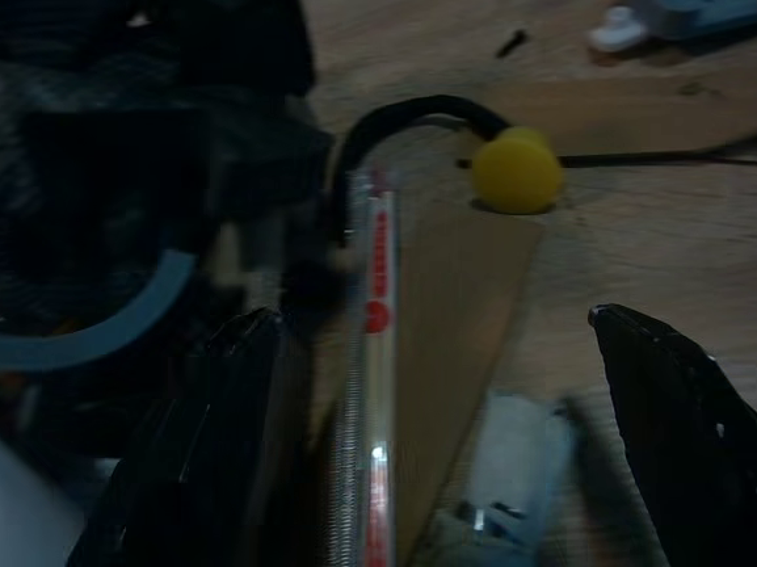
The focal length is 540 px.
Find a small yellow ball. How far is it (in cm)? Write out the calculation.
Pixel: (516, 169)
Edges: (479, 196), (553, 153)
Size in pixels = sqrt((553 - 479)**2 + (196 - 153)**2) = 86 px
True size ~ 2.8 cm
Depth = focal length * true size / size in pixels = 540 * 2.8 / 86 = 17.6 cm
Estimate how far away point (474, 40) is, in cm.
24.4
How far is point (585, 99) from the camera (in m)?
0.203
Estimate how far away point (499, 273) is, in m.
0.178
